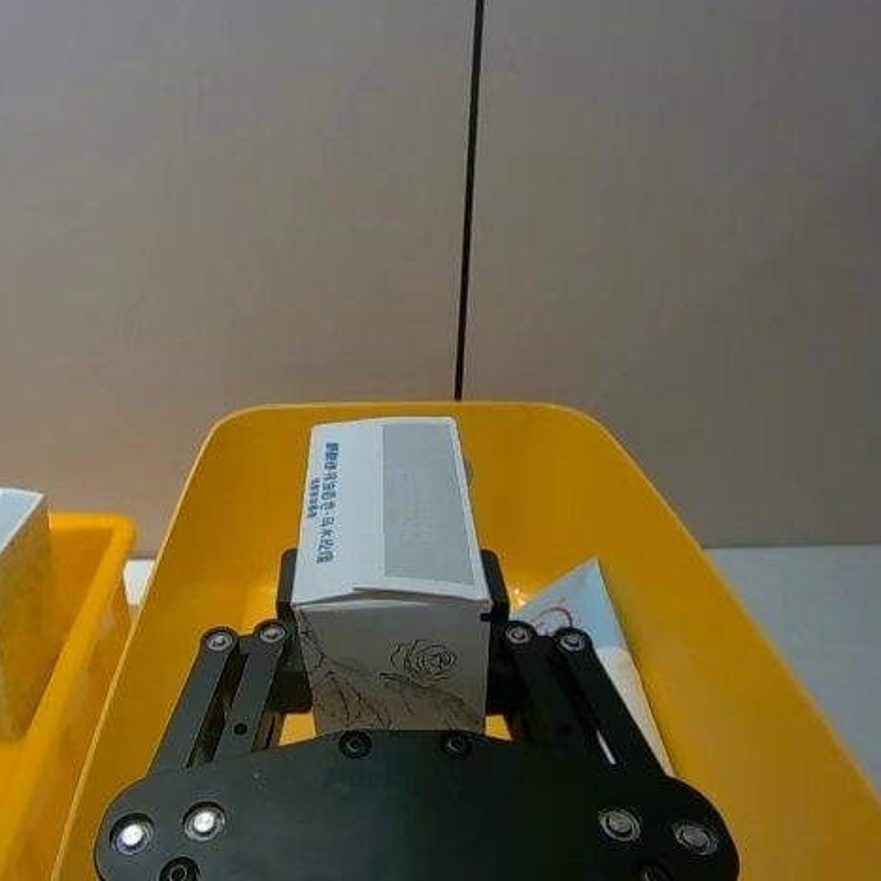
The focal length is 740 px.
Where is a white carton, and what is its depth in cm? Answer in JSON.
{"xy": [389, 597], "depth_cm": 14.0}
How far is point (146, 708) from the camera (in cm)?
25.0
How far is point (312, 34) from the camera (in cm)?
35.1
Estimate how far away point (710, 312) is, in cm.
41.1
